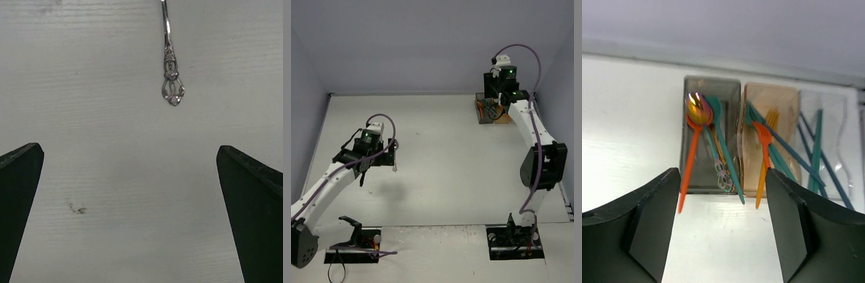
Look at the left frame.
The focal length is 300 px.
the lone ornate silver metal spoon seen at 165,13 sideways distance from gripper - right by 1 in
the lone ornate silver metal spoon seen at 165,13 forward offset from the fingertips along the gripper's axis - 6 in
